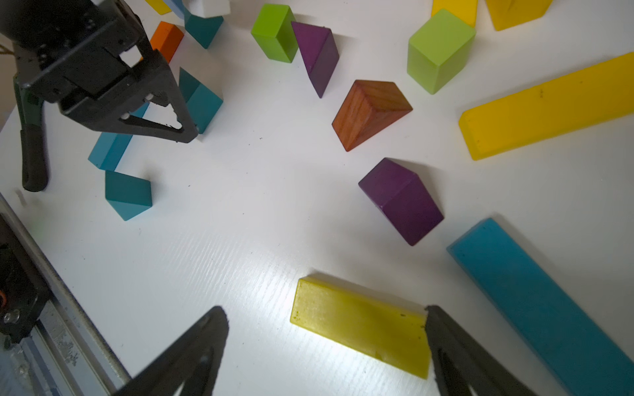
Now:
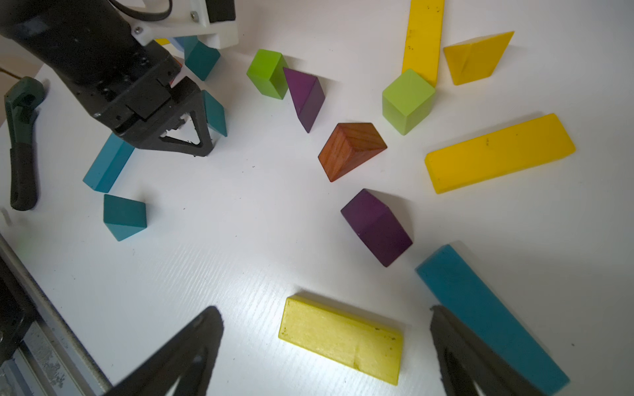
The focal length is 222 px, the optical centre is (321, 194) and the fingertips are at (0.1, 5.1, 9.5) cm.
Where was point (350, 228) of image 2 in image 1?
[370, 202]
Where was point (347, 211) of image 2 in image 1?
[366, 184]
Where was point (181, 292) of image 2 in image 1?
[187, 272]
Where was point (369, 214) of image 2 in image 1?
[392, 186]
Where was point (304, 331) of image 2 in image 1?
[319, 316]
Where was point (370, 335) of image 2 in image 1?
[394, 322]
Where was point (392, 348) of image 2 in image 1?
[420, 337]
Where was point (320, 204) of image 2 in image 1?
[334, 177]
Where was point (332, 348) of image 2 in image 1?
[350, 336]
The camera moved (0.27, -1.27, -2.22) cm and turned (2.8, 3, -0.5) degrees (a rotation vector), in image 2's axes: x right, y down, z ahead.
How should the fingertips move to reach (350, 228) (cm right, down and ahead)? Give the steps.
Same point in image 1: (370, 202)
Lens distortion: small, but non-square pixels can throw off triangulation
Depth by eye ≈ 19.2 cm
Right of the camera ≈ 2.5 cm
Down from the camera ≈ 2.7 cm
From the fingertips = (right, down, depth) − fingertips = (2.5, 2.7, 19.2) − (0.1, 5.1, 9.5) = (2.4, -2.4, 9.7) cm
Between the fingers? no
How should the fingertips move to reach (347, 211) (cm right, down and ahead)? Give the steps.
Same point in image 1: (366, 184)
Lens distortion: small, but non-square pixels can throw off triangulation
Depth by eye ≈ 18.7 cm
Right of the camera = (x − centre x) × depth ÷ focal length = (347 − 321) × 18.7 ÷ 222 = 2.2 cm
Down from the camera = (y − centre y) × depth ÷ focal length = (211 − 194) × 18.7 ÷ 222 = 1.4 cm
From the fingertips = (right, down, depth) − fingertips = (2.2, 1.4, 18.7) − (0.1, 5.1, 9.5) = (2.1, -3.7, 9.2) cm
Between the fingers? no
